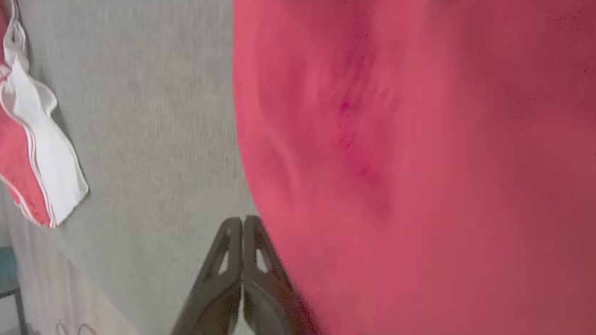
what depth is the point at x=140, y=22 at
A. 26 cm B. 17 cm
B
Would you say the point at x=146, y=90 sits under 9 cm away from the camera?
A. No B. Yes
A
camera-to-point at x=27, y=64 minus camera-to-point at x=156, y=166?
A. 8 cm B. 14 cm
A
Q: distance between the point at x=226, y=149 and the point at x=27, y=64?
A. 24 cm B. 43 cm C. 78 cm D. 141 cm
A
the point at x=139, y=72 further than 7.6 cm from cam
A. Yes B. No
A
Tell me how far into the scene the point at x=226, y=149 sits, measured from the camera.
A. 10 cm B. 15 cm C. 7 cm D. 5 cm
B
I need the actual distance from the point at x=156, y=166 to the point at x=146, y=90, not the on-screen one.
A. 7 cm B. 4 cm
B
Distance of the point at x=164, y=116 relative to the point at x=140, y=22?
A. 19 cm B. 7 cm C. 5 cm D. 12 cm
C
